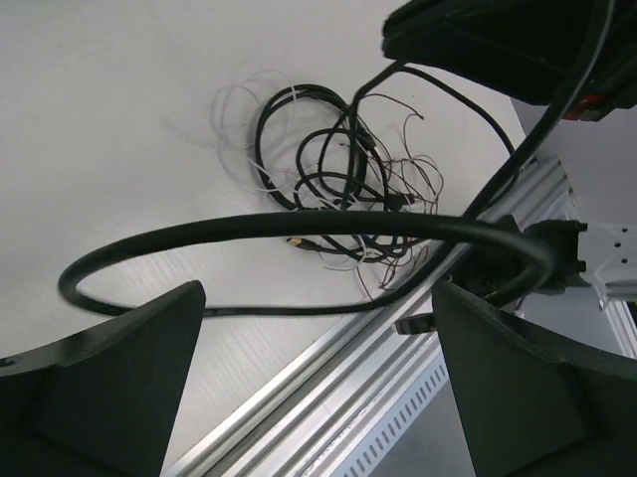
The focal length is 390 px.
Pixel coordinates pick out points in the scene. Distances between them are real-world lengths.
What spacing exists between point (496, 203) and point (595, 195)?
0.239 metres

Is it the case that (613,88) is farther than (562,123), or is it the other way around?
(562,123)

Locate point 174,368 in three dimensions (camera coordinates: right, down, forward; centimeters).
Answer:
(-4.6, 3.9, 12.1)

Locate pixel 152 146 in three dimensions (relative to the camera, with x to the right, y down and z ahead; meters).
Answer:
(-0.156, -0.091, 0.361)

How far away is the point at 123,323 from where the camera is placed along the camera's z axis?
0.100 metres

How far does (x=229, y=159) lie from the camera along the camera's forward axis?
398mm

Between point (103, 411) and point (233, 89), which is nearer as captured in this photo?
point (103, 411)

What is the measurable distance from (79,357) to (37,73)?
34.7 centimetres

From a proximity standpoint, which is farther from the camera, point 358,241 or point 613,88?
point 358,241

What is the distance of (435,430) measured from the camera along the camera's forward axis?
511 mm

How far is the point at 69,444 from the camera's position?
72mm

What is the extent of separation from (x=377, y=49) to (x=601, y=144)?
438mm

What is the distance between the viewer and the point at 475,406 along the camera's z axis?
0.360 ft

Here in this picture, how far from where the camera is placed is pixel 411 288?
50.6 cm

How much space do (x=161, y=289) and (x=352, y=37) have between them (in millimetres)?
387

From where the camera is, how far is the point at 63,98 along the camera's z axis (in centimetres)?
32.7

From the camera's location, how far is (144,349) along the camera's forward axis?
10.2 centimetres
